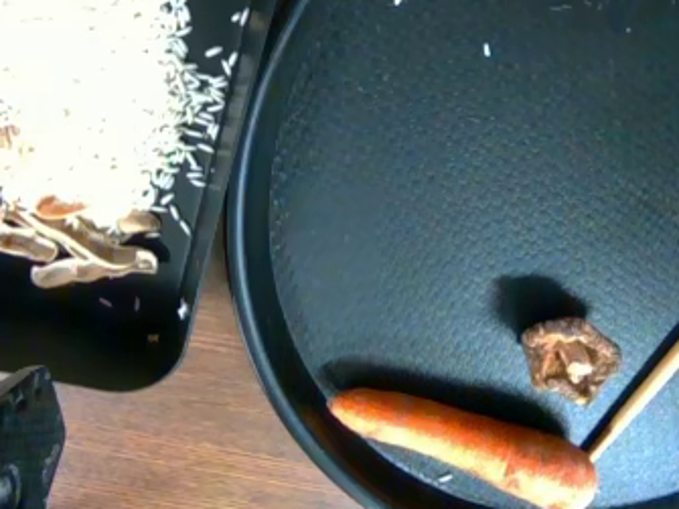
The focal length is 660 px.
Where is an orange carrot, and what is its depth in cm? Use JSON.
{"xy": [519, 459], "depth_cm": 29.4}
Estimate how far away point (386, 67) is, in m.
0.264
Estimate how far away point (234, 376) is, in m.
0.298
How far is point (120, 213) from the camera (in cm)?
26.6
